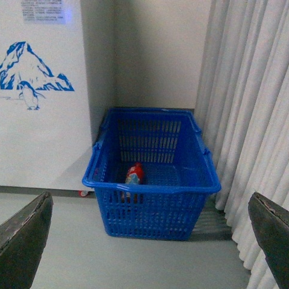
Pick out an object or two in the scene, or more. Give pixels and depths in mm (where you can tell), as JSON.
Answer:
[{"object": "blue basket", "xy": [151, 183]}, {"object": "drink", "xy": [134, 174], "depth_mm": 863}]

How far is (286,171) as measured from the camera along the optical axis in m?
0.48

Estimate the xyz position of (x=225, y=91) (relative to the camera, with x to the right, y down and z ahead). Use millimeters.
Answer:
(262, -170, 792)

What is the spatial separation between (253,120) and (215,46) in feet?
1.27

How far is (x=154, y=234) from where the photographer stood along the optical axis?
73.7 cm

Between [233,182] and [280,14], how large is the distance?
1.467 ft

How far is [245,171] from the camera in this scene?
66.6 centimetres

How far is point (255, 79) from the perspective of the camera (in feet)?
1.91

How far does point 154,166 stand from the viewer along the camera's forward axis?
1.01 meters

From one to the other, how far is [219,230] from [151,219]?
0.24 metres

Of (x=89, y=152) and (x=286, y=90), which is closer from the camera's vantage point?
(x=286, y=90)

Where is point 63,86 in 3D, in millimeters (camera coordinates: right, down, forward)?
(-217, -157, 636)

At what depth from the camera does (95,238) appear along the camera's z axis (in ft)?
2.44

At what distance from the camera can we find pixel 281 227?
0.08m

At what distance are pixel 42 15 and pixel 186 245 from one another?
744mm

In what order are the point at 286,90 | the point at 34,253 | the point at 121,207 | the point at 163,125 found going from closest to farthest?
the point at 34,253 → the point at 286,90 → the point at 121,207 → the point at 163,125

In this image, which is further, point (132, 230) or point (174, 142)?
point (174, 142)

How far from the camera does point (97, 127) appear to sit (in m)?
0.79
